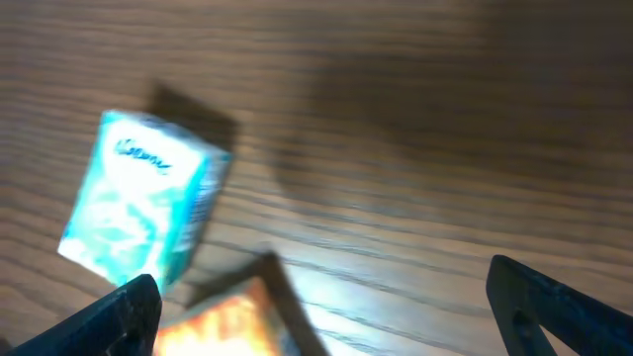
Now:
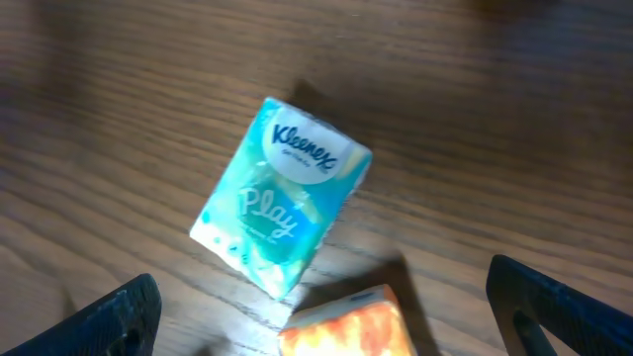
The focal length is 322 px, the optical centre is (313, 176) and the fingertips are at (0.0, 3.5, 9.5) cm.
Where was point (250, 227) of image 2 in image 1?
[108, 239]
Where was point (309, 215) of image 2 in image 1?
[158, 221]
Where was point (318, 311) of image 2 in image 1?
[194, 307]
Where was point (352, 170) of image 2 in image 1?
[192, 174]
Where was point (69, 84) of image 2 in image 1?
out of view
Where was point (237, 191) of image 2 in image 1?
[90, 205]
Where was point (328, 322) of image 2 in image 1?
[190, 319]
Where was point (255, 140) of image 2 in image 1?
[98, 155]
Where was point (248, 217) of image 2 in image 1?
[104, 229]
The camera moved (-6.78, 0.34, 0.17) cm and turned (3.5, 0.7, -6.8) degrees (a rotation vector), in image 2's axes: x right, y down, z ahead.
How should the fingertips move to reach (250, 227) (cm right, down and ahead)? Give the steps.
Same point in image 1: (108, 239)
Lens distortion: small
Corrected for the turn = (108, 239) rotated by (-3.5, -0.7, 6.8) degrees = (93, 235)
Shift in x = 93 − 250 = -157 px
Pixels from centre = 93 − 313 = -220 px
Depth = (focal length × move right − pixels from centre × move ahead) / shift = (322 × (-6.78) − (-220) × 0.17) / (-157) = (-2183.16 − (-37.4)) / (-157) = -2145.76 / (-157) = 13.7 cm
Right of the camera = (x − centre x) × depth / focal length = (250 − 313) × 13.7 / 322 = -2.7 cm
Down from the camera = (y − centre y) × depth / focal length = (227 − 176) × 13.7 / 322 = 2.2 cm
Offset = (right, down, depth) − fingertips = (-2.7, 2.2, 13.7) − (0.0, 3.5, 9.5) = (-2.7, -1.3, 4.2) cm
Would the fingertips close on that exact spot? no
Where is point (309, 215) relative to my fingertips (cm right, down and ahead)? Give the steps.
Same point in image 1: (158, 221)
Lens distortion: small
Corrected for the turn = (158, 221) rotated by (-3.5, -0.7, 6.8) degrees = (146, 222)
Shift in x = 146 − 309 = -163 px
Pixels from centre = 146 − 313 = -167 px
Depth = (focal length × move right − pixels from centre × move ahead) / shift = (322 × (-6.78) − (-167) × 0.17) / (-163) = (-2183.16 − (-28.39)) / (-163) = -2154.77 / (-163) = 13.2 cm
Right of the camera = (x − centre x) × depth / focal length = (309 − 313) × 13.2 / 322 = -0.2 cm
Down from the camera = (y − centre y) × depth / focal length = (215 − 176) × 13.2 / 322 = 1.6 cm
Offset = (right, down, depth) − fingertips = (-0.2, 1.6, 13.2) − (0.0, 3.5, 9.5) = (-0.2, -1.9, 3.7) cm
Would the fingertips close on that exact spot? no
